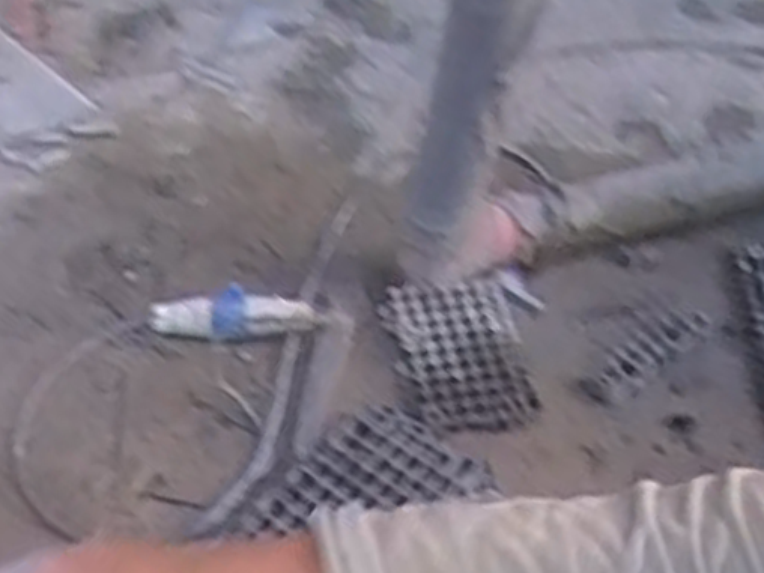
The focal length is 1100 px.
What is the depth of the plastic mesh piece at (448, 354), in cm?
134.9
